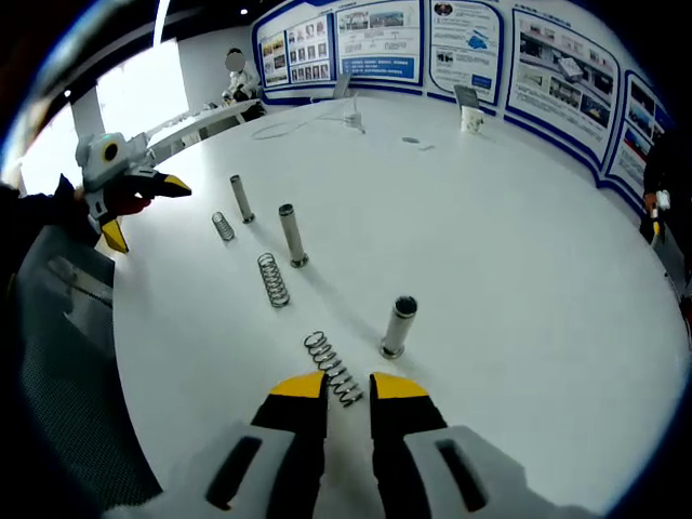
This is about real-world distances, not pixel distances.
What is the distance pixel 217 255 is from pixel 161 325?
0.10m

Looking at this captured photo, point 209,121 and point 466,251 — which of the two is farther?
point 209,121

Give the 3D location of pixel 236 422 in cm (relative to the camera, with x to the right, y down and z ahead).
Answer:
(-7.5, 10.3, 11.1)

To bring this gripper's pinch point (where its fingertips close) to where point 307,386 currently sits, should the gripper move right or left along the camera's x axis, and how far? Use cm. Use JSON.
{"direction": "left", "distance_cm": 2.3}

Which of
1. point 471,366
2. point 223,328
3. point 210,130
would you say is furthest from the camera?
point 210,130

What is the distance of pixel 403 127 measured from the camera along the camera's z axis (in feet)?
1.68

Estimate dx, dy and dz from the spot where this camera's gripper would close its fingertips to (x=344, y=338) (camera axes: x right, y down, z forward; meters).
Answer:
(-0.008, -0.012, 0.028)

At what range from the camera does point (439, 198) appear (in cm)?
26.8

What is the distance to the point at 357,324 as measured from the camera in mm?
160

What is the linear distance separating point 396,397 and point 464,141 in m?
0.60

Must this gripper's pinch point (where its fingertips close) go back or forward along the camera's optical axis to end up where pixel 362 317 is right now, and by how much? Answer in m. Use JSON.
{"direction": "forward", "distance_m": 0.039}

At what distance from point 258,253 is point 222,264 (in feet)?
0.14

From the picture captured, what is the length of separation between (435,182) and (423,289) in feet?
0.64

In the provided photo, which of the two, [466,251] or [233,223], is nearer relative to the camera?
[466,251]

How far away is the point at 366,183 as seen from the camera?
293 millimetres

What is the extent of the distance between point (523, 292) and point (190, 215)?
1.392ft

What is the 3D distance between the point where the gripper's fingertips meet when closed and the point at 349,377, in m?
0.01

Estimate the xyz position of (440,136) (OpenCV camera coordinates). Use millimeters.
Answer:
(225, -323, 466)

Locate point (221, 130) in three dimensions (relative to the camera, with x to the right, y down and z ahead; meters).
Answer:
(-1.666, -1.771, 2.213)

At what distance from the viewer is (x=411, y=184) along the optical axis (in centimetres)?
29.1

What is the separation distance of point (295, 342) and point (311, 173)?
0.848 feet

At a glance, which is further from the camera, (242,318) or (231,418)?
(242,318)

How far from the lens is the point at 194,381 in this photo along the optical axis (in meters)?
0.13

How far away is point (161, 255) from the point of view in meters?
0.22

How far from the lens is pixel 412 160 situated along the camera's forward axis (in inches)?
13.77

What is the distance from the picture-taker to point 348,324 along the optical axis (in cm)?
16.0

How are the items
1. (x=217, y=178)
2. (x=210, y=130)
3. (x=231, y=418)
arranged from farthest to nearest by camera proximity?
(x=210, y=130) > (x=217, y=178) > (x=231, y=418)
